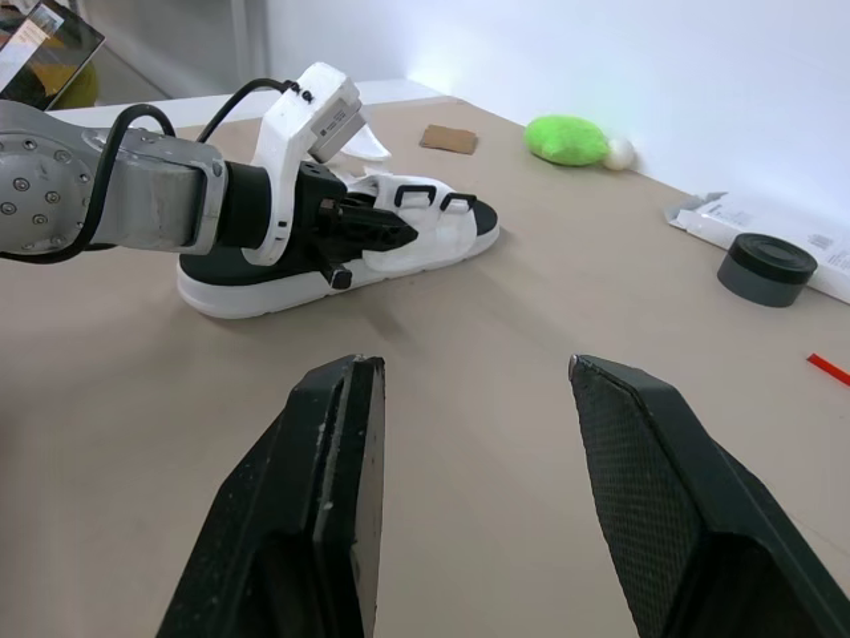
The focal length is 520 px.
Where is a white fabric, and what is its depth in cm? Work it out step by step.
Position in the image: (446, 231)
Edges: (407, 177), (424, 267)
Span in the image = sqrt((424 - 407)**2 + (267 - 177)**2) = 92 px
Physical span ~ 7.2 cm
Depth = focal length * physical span / span in the image = 520 * 7.2 / 92 = 40.7 cm
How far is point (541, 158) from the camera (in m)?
0.679
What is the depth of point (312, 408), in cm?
7.1
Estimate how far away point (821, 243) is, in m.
0.517
